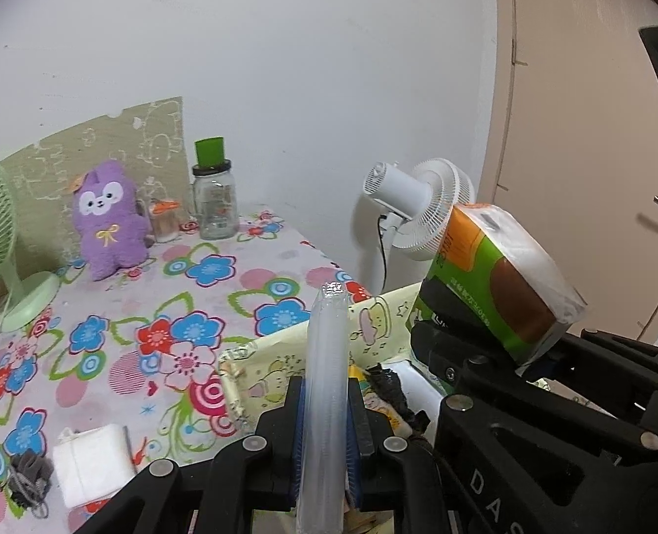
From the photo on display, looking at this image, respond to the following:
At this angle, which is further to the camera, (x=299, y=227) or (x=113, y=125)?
(x=299, y=227)

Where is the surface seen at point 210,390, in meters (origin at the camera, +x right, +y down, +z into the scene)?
(-0.120, 0.122, 0.270)

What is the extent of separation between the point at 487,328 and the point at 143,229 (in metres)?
0.563

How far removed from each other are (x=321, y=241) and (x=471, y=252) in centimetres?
79.2

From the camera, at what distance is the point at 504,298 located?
8.1 cm

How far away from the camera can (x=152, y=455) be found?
20.0cm

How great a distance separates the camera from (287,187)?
0.736 m

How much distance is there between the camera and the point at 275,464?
2.56 inches

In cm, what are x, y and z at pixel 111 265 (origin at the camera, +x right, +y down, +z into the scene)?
(-38.0, -1.5, 43.4)

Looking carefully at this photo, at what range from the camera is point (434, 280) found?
10.6 cm

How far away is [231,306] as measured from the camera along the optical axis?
38.3 cm

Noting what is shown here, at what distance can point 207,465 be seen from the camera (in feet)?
0.205

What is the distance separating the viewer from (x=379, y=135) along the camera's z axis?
80.0 cm

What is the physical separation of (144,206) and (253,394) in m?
0.533

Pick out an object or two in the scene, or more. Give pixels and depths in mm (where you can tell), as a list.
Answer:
- purple plush toy (109,219): 424 mm
- small orange-lidded jar (165,219): 521 mm
- tabletop (218,307): 380 mm
- white tissue pack (92,462): 158 mm
- clear plastic sleeve (324,405)
- glass jar (216,200)

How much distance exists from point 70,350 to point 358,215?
79.5 centimetres

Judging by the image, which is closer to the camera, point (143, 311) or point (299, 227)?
point (143, 311)
